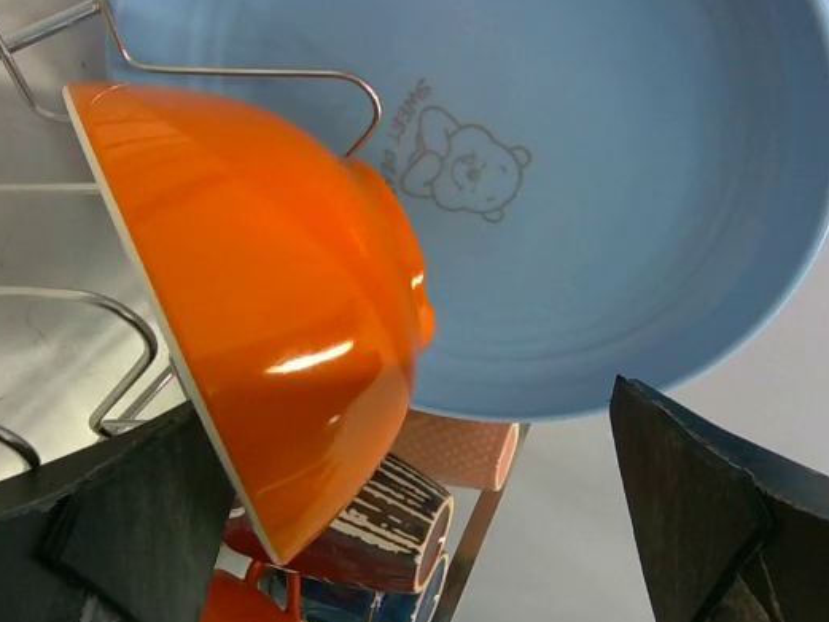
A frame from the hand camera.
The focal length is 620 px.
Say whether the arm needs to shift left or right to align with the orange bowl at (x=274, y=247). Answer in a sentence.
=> With the gripper as reference, the orange bowl at (x=274, y=247) sits to the left.
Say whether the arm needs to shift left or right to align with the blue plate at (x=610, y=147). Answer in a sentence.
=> With the gripper as reference, the blue plate at (x=610, y=147) sits to the right.
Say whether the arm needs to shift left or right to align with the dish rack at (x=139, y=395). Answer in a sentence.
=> With the gripper as reference, the dish rack at (x=139, y=395) sits to the left.
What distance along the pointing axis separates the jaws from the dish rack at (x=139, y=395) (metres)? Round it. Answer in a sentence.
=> Along the tool axis, the dish rack at (x=139, y=395) sits beyond the tool tip by 0.05 metres.
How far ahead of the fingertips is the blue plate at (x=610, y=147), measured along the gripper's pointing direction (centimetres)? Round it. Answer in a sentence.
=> The gripper's remaining advance to be level with the blue plate at (x=610, y=147) is 7 centimetres.
